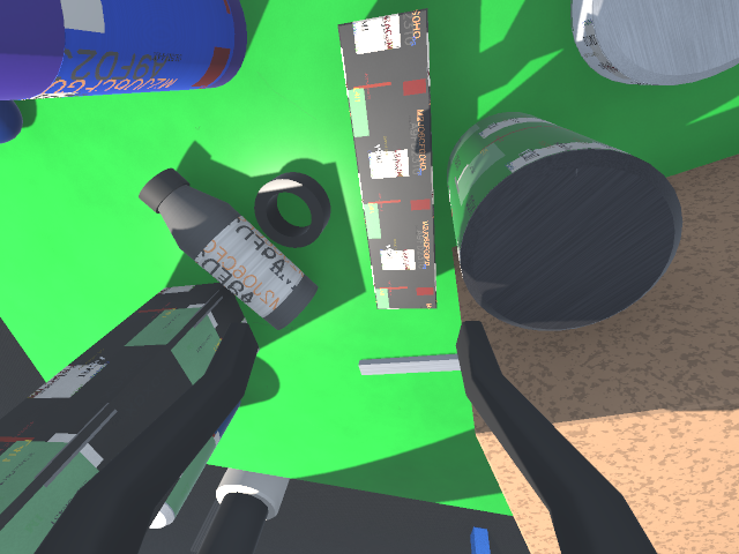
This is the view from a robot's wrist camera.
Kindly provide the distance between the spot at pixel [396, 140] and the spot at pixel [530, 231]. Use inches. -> 3.7
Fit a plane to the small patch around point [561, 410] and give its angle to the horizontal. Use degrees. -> 90
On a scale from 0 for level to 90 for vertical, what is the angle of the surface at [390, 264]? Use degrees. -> 0
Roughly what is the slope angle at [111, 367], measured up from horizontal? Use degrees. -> 90
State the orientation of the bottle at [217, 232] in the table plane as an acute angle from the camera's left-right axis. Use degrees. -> 47
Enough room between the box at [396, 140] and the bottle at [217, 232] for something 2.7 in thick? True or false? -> false
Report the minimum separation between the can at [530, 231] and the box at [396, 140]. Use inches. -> 0.3
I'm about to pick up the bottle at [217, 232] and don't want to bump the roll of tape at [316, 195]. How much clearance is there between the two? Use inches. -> 0.2
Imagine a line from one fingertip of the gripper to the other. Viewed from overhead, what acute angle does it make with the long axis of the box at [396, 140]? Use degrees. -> 84
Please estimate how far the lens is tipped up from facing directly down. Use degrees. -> 32
